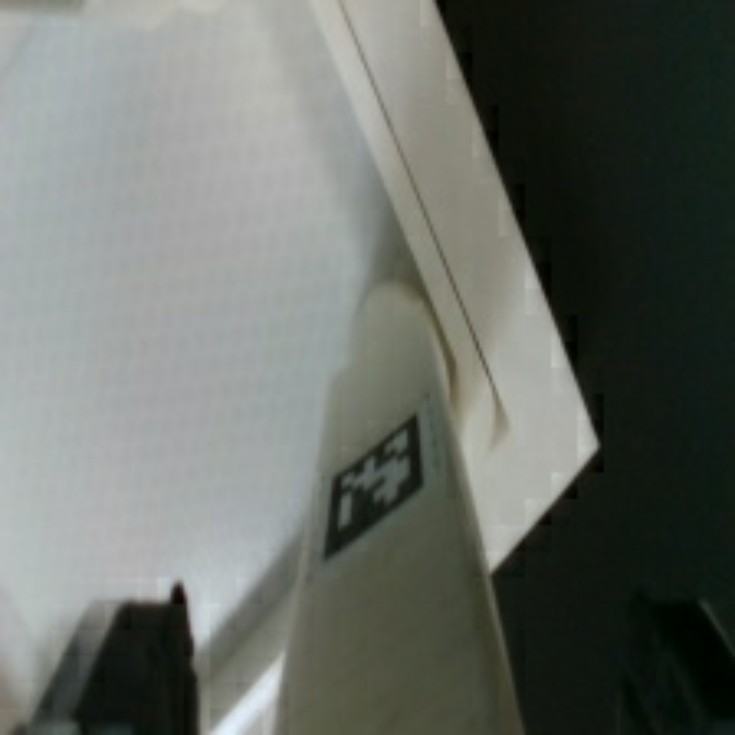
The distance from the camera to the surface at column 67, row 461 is 0.197 metres.
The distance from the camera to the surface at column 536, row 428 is 0.165 metres.
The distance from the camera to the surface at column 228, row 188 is 0.180 metres.
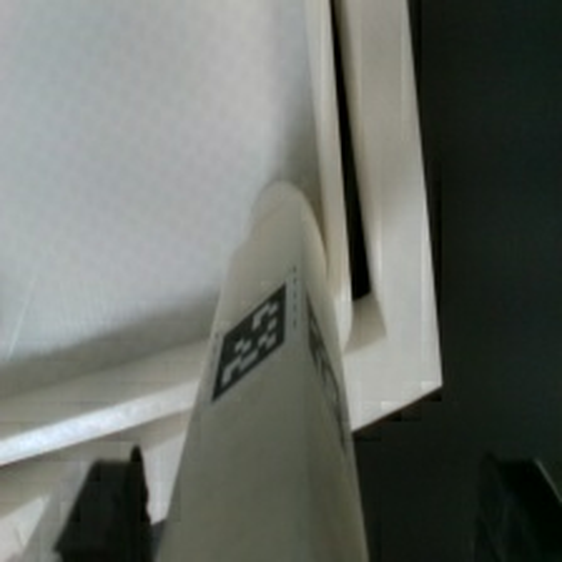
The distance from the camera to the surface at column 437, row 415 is 0.198 metres.
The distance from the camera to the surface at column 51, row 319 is 0.181 metres.
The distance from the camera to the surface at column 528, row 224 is 0.182 metres.
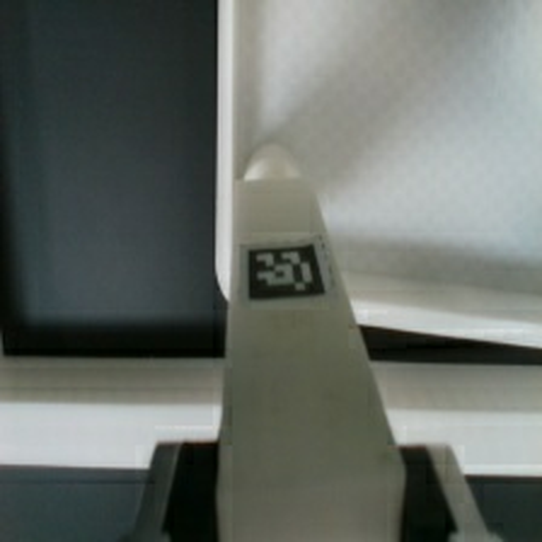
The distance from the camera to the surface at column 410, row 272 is 0.202 metres.
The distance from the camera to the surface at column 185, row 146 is 0.197 metres.
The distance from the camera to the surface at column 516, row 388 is 0.197 metres.
